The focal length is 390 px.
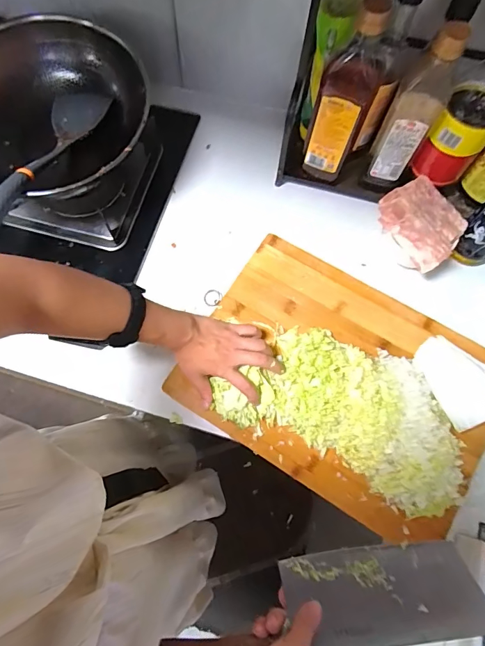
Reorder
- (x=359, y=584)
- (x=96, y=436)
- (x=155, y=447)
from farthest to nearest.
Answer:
(x=155, y=447) → (x=96, y=436) → (x=359, y=584)

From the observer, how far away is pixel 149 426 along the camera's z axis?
0.695 meters

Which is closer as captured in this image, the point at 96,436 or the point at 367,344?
the point at 96,436

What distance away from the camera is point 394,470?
51.8cm

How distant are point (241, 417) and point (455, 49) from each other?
1.648 feet

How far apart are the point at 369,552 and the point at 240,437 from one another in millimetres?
201

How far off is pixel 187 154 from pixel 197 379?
0.429m

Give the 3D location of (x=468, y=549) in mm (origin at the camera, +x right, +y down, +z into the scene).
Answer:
(275, 280, 497)

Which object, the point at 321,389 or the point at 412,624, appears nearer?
the point at 412,624

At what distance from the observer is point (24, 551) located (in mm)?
205

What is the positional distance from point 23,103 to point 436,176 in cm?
65.4

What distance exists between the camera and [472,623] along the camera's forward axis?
36.7cm

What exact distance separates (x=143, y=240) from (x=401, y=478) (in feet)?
1.683

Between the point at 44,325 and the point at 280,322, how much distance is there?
1.150ft

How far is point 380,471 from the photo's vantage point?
0.518 m

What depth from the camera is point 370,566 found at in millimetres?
414

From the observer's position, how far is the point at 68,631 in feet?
0.763

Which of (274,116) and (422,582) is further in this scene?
(274,116)

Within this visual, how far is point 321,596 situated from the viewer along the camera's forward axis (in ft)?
1.287

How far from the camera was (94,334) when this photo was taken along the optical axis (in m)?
0.390

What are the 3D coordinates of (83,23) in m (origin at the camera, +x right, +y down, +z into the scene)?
(-0.246, -0.458, 0.604)

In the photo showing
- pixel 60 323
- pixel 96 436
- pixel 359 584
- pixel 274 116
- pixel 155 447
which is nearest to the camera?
pixel 60 323

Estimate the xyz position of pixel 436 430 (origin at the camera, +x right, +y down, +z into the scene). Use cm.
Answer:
(24.5, 13.8, 51.8)
